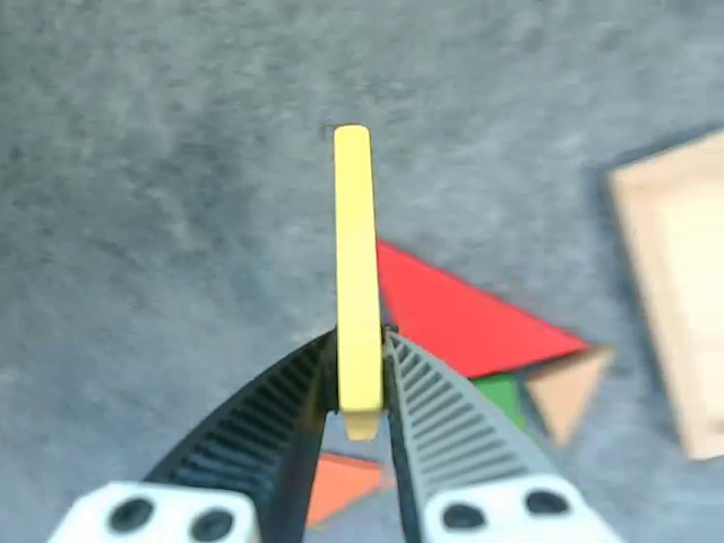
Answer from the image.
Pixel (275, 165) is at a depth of 203 mm.
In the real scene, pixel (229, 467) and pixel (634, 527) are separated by 207 mm, point to point.
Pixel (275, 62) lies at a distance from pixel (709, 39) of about 151 mm.
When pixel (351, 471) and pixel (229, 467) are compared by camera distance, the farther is pixel (351, 471).
